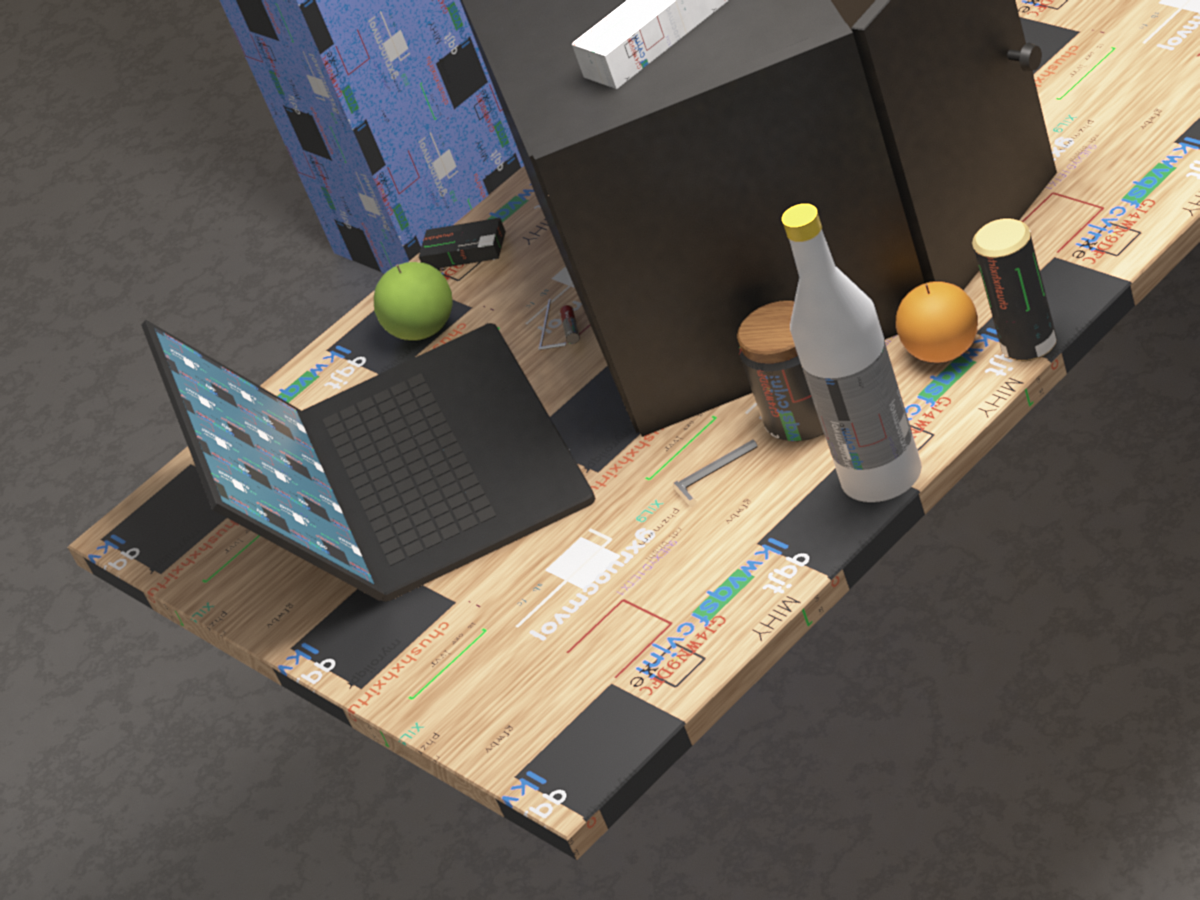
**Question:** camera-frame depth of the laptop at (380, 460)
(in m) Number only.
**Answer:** 2.77

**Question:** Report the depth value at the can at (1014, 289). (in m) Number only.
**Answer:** 2.55

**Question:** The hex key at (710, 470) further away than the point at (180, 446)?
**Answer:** no

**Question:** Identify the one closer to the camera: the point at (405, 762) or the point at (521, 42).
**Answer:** point at (521, 42)

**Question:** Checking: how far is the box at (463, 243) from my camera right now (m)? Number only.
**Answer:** 3.00

